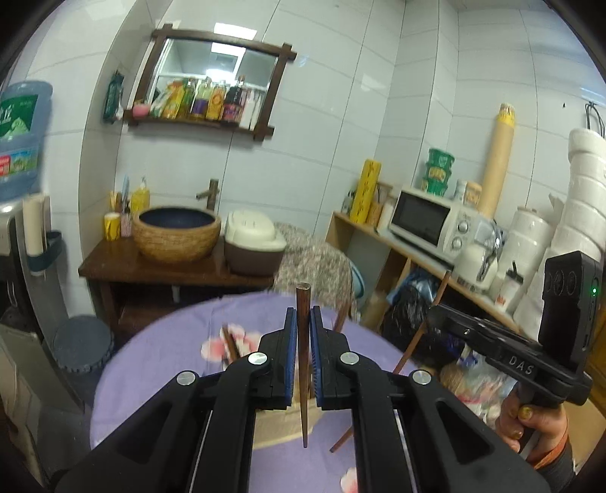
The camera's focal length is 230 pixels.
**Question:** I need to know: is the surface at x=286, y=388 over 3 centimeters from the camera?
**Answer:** yes

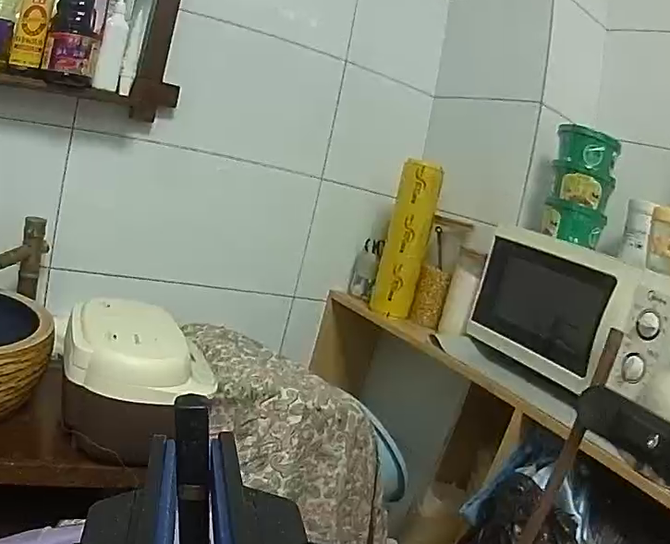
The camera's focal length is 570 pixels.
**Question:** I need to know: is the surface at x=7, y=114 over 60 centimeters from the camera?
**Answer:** yes

